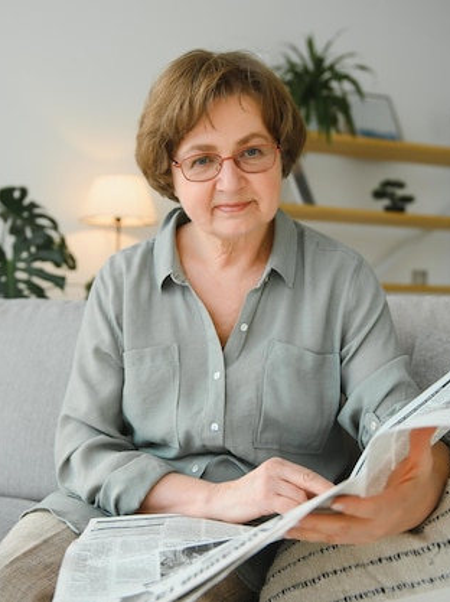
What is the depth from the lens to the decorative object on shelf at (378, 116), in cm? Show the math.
Opposite edges: (351, 116), (397, 116)
Real size parallel to the image plane ≈ 24.9 cm
Apparent size = 397 - 351 = 46 px
Focal length ≈ 780 px
Distance from the camera = focal length * real size / apparent size = 780 * 24.9 / 46 = 422.2 cm
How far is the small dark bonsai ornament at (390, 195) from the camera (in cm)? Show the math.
Opposite edges: (380, 182), (406, 210)
Real size parallel to the image plane ≈ 20.7 cm
Apparent size = sqrt((406 - 380)^2 + (210 - 182)^2) = 38 px
Distance from the camera = focal length * real size / apparent size = 780 * 20.7 / 38 = 424.9 cm
